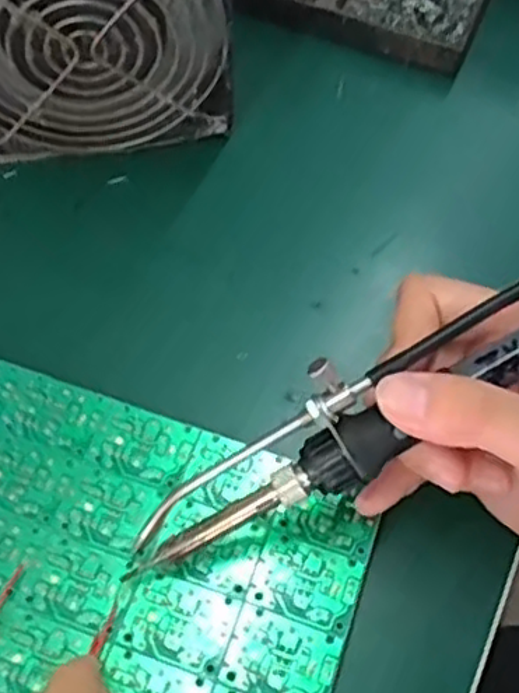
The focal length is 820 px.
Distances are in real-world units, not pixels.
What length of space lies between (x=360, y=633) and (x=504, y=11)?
32.7 centimetres

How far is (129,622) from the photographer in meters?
0.268

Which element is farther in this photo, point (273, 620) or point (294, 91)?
point (294, 91)

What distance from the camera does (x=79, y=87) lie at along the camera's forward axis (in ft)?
1.111

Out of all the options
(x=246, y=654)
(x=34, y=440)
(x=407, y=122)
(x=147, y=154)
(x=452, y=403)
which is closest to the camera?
(x=452, y=403)

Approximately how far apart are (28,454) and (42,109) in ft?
0.489

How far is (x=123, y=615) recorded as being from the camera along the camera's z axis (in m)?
0.269

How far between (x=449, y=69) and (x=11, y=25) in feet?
0.693

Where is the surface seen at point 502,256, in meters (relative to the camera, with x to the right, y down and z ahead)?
(0.125, -0.046, 0.415)

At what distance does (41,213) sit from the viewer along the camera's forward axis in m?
0.364

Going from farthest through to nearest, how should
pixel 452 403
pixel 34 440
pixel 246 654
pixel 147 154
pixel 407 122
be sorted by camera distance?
pixel 407 122 → pixel 147 154 → pixel 34 440 → pixel 246 654 → pixel 452 403

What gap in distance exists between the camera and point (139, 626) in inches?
10.53

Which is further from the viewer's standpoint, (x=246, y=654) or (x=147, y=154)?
(x=147, y=154)

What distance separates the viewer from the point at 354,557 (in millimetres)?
279

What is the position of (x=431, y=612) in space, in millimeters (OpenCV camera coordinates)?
(69, 107, 331)

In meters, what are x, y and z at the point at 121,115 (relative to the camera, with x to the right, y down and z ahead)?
(-0.061, -0.101, 0.355)

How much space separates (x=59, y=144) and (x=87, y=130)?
1.5 centimetres

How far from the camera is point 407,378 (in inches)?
9.46

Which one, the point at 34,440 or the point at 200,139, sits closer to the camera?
the point at 34,440

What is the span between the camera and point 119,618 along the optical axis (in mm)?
268

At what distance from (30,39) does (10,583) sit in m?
0.201

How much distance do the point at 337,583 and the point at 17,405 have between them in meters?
0.131

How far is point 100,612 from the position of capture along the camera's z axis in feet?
0.883
